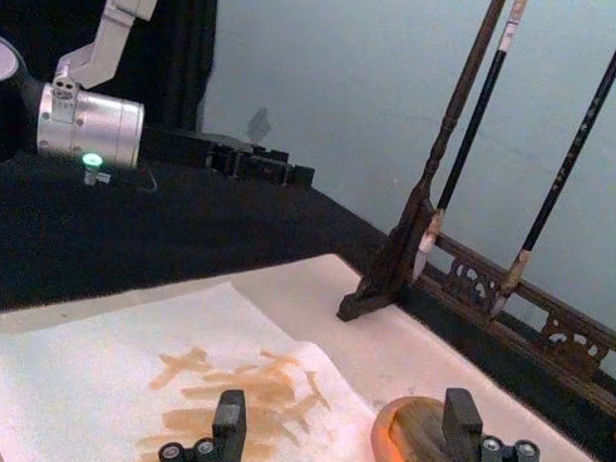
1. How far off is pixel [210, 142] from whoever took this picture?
42.2 cm.
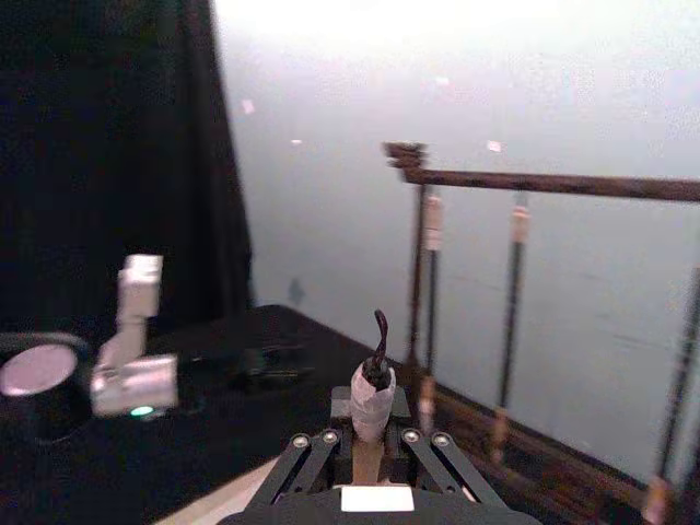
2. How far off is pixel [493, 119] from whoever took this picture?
51.7 cm.
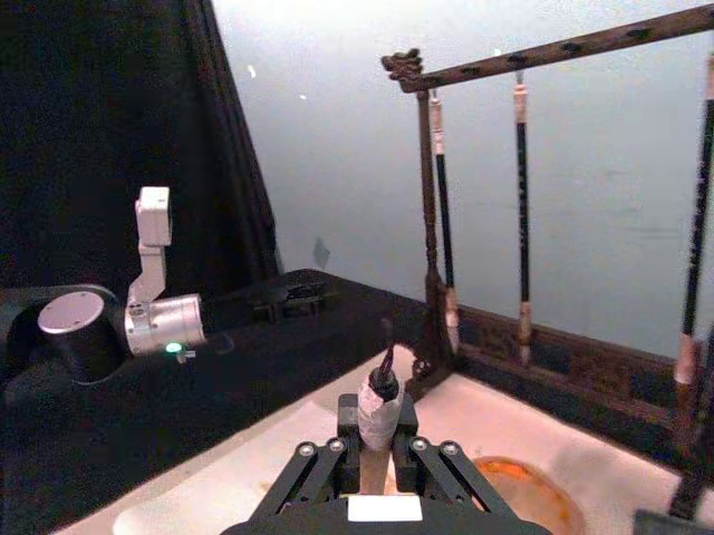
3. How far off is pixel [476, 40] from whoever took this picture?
52.9 cm.
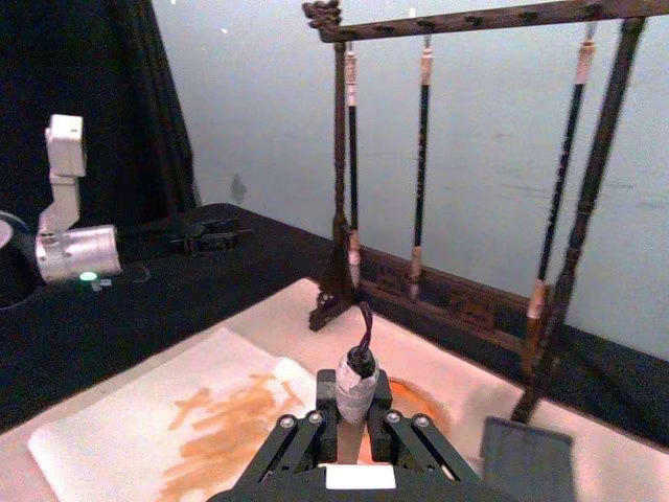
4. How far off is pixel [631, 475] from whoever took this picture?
32.5 cm.
